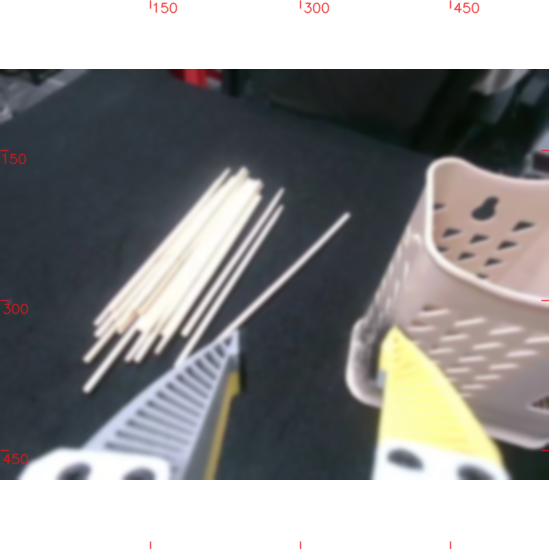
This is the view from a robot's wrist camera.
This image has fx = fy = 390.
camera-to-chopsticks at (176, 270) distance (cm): 33.1
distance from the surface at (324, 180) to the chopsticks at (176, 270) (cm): 18.9
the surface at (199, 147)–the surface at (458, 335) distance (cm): 34.2
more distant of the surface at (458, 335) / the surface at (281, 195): surface at (281, 195)
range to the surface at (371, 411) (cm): 27.4
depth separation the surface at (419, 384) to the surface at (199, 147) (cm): 33.0
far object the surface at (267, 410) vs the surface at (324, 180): surface at (324, 180)
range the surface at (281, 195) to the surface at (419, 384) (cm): 31.3
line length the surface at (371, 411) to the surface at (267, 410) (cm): 7.3
